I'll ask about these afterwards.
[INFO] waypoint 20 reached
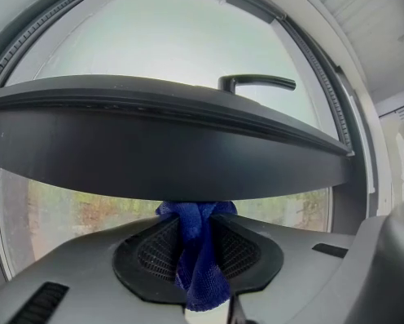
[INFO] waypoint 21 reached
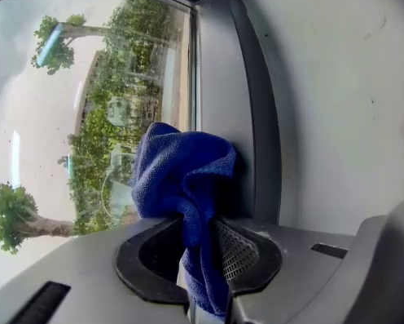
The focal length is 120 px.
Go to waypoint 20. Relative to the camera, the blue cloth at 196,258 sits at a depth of 10 cm.
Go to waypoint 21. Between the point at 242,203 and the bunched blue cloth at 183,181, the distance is 6 cm.
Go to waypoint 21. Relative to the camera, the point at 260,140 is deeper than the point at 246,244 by 4 cm.
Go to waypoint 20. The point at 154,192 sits 9 cm from the camera.
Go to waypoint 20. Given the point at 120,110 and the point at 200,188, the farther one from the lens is the point at 200,188.
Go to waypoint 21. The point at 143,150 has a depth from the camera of 10 cm.
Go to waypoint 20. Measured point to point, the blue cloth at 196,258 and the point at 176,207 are 5 cm apart.
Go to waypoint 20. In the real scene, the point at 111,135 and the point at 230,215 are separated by 10 cm, point to point.
